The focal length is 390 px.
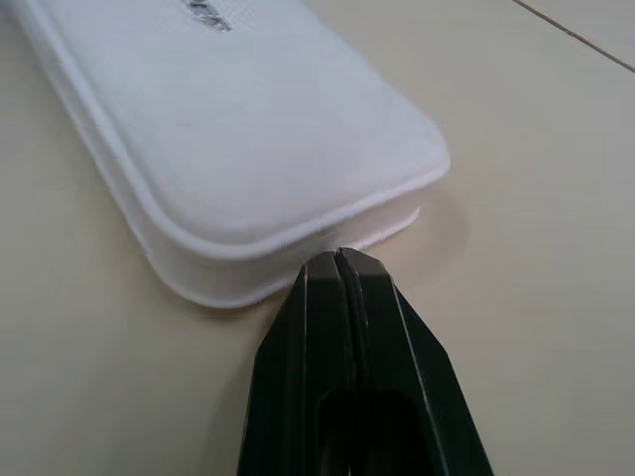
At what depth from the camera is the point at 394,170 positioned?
94 mm

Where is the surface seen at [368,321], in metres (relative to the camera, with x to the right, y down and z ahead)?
(0.009, 0.014, 0.063)

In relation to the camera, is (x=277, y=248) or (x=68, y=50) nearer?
(x=277, y=248)

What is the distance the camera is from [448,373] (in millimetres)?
60

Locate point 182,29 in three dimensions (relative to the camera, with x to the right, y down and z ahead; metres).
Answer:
(-0.037, -0.059, 0.110)

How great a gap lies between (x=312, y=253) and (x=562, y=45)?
21.8 cm

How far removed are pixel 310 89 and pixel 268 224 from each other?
0.047 m

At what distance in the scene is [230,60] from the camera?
10.5cm

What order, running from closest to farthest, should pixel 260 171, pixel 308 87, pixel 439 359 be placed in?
pixel 439 359
pixel 260 171
pixel 308 87

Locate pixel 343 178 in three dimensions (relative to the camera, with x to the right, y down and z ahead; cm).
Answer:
(0.7, -1.3, 8.9)

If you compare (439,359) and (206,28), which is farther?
(206,28)

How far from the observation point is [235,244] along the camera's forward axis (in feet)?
0.249

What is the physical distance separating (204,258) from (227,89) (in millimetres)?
47

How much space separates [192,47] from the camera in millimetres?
106

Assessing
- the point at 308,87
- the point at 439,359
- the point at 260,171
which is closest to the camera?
the point at 439,359

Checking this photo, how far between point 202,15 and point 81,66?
0.039m

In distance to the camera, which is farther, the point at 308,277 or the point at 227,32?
the point at 227,32

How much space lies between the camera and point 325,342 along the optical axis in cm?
6.1

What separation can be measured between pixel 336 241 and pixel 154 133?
4.8 cm

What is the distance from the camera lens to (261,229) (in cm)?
7.8

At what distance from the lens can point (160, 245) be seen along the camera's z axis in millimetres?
84

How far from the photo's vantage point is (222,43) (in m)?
0.109
